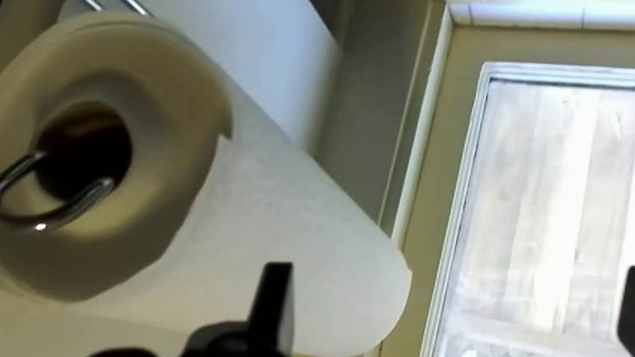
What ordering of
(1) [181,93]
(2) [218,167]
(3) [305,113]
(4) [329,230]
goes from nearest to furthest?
(2) [218,167] < (1) [181,93] < (4) [329,230] < (3) [305,113]

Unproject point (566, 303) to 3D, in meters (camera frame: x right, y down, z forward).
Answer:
(0.241, 0.121, 0.576)

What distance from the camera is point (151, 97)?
0.241m

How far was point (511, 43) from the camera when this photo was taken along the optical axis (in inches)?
25.07

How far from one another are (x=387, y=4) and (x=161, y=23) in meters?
0.434

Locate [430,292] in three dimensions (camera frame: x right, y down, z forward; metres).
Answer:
(0.107, 0.108, 0.569)

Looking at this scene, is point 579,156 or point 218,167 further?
point 579,156

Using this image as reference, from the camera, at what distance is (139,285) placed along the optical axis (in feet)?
0.674

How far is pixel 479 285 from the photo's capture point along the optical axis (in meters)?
0.607

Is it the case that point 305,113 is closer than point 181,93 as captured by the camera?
No

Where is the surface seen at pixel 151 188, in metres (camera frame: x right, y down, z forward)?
(-0.060, 0.004, 0.224)

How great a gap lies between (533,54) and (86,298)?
54.2 centimetres

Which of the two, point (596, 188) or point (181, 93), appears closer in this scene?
point (181, 93)

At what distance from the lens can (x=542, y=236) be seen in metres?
0.600

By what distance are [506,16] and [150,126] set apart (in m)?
0.486

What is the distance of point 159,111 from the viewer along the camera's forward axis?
0.237 metres

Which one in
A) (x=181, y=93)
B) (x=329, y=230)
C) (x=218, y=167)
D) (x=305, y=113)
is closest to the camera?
(x=218, y=167)

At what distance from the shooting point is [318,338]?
35.6cm

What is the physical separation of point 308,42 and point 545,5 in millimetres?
231

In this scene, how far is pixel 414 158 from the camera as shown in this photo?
0.595 m

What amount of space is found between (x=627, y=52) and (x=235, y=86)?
490 mm

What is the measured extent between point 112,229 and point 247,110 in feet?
0.219

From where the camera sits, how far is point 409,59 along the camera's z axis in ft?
2.004
